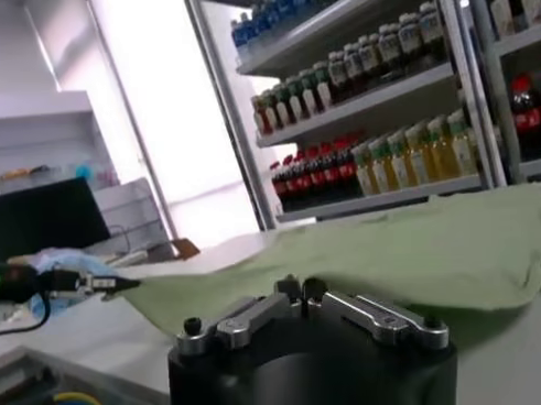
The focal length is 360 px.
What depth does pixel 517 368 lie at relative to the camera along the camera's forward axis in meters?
0.23

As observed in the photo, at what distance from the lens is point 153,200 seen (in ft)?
11.06

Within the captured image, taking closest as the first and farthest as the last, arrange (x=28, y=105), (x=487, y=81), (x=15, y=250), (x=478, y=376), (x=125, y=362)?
1. (x=478, y=376)
2. (x=125, y=362)
3. (x=487, y=81)
4. (x=15, y=250)
5. (x=28, y=105)

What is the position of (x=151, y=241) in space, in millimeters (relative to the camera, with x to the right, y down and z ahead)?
(-1093, 361, 3399)

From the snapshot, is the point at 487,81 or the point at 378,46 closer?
the point at 487,81

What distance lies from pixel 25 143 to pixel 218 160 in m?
1.95

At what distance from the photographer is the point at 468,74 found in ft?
3.11

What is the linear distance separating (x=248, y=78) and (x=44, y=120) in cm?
224.8

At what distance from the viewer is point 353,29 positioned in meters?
1.46

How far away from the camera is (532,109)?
3.159 feet

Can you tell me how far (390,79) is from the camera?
1225 millimetres

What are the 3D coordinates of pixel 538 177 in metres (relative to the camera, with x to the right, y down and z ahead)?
(0.822, -0.076, 1.052)

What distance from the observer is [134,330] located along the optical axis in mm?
561

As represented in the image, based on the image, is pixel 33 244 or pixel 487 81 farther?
pixel 33 244

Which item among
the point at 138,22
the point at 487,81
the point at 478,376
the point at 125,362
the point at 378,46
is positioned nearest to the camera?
the point at 478,376

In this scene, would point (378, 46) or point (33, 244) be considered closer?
point (378, 46)

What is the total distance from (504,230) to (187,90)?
2568 millimetres

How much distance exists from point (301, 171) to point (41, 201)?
1151mm

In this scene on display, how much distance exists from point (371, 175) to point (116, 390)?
110.6 centimetres

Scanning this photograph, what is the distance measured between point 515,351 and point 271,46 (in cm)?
144.0

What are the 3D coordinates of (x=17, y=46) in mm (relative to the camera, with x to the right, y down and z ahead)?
(-2504, -1544, 3707)

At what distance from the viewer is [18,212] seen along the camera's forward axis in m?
1.59

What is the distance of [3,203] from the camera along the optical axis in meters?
1.58
